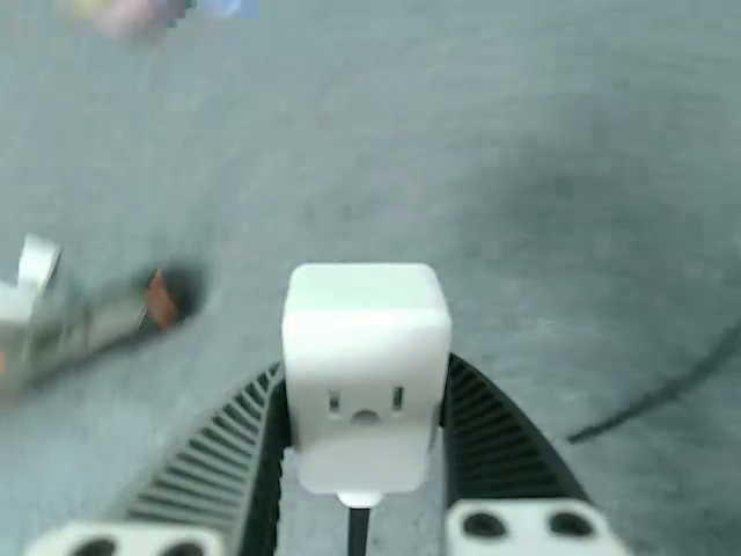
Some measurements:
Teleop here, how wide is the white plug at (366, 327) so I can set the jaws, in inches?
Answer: I'd put it at 1.3 inches.
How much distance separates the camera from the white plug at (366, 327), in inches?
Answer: It's about 3.9 inches away.
